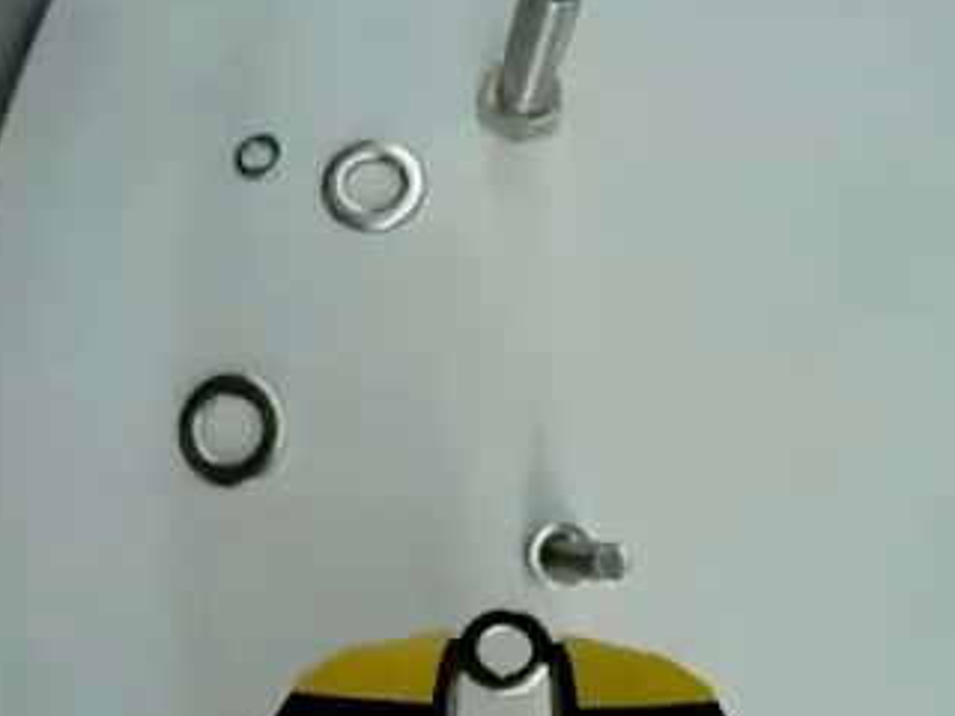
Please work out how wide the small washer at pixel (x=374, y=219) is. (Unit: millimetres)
~35 millimetres
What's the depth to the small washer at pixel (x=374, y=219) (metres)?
~0.212 metres
